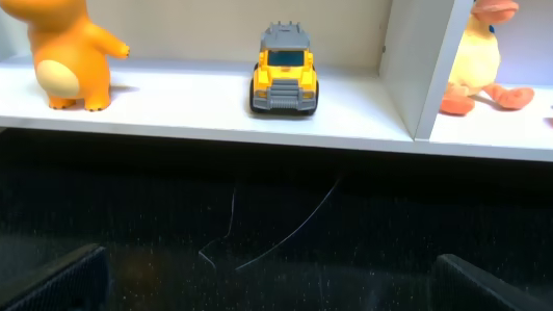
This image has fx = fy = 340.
**Question:** How far do you reckon the truck at (285,71) is from the spot at (410,17) in cm? Tell me briefly.
**Answer:** Somewhere around 13.8 centimetres.

**Question:** In three-dimensional space, how far apart are the spot at (432,28) and the spot at (112,180) in cm? Tell me briefly.
**Answer:** It comes to 35.3 centimetres.

**Question:** For this image, determine the depth of the truck at (285,71). Give it in cm. Tell me briefly.
**Answer:** Around 29.5 centimetres.

**Question:** Which sits in front relative to the camera, the spot at (299,14) or the spot at (283,259)? Tell me briefly.
**Answer:** The spot at (283,259) is nearer.

**Question:** Estimate the camera's range to the spot at (172,119). Give it in cm. Tell me briefly.
**Answer:** Maybe 31.2 centimetres.

